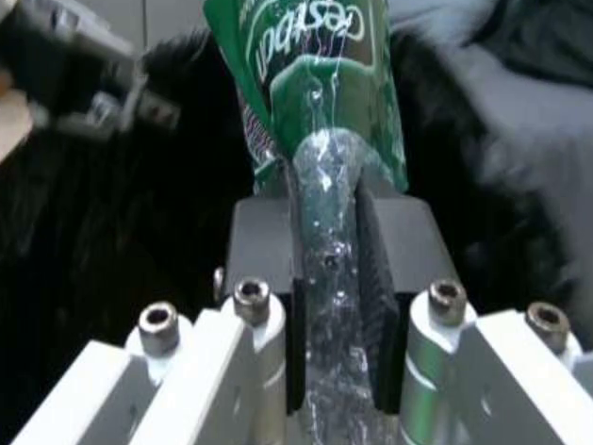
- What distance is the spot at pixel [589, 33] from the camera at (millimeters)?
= 829
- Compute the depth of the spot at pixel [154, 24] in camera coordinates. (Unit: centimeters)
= 167.0
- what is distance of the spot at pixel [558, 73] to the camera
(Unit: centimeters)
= 79.1
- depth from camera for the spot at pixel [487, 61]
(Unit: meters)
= 0.917
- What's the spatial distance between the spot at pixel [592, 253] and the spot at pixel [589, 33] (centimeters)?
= 39.0
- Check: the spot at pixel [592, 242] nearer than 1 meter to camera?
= yes
